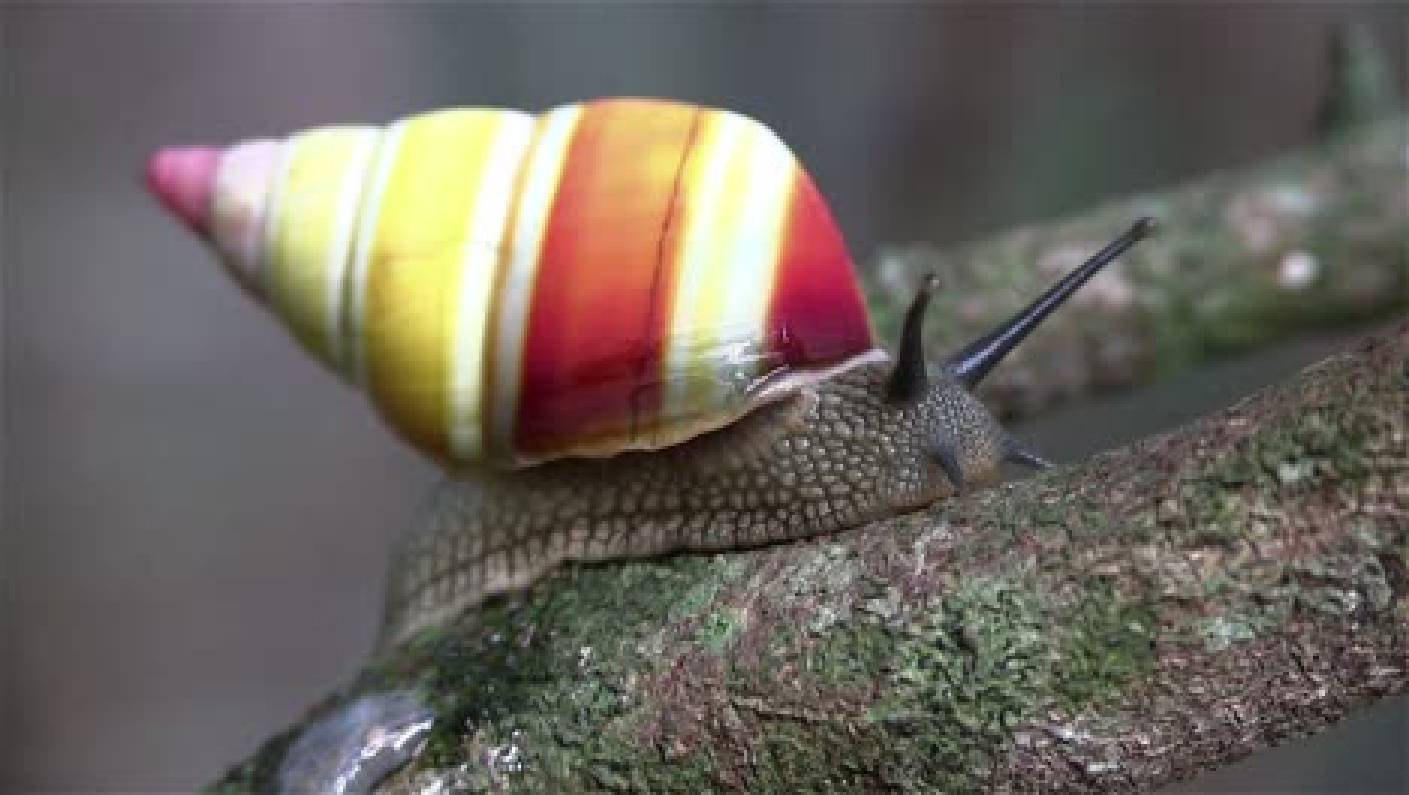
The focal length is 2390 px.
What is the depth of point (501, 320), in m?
0.168
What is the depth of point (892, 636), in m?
0.141
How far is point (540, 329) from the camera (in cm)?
16.7
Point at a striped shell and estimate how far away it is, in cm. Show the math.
Location: (540, 269)
Edge pixels: (155, 191), (859, 305)
Size in pixels = √((859 - 155)² + (305 - 191)²) = 713 px
True size ≈ 5.0 cm
Distance from the camera = focal length · true size / size in pixels = 2390 · 5.0 / 713 = 16.8 cm
